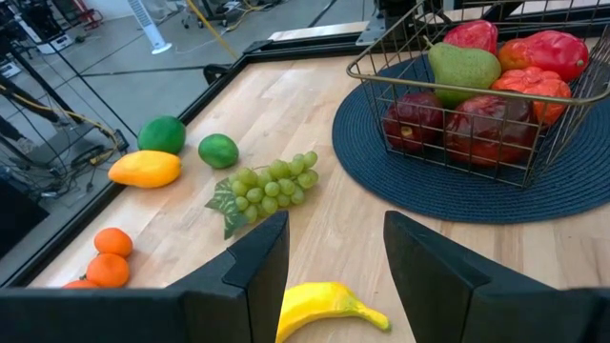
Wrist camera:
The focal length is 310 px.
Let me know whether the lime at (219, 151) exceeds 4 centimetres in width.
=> Yes
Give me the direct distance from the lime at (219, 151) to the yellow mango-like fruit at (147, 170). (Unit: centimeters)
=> 11.6
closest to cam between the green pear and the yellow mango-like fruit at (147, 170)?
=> green pear
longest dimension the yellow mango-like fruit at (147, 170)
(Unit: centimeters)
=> 11.2
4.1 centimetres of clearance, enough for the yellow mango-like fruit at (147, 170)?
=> No
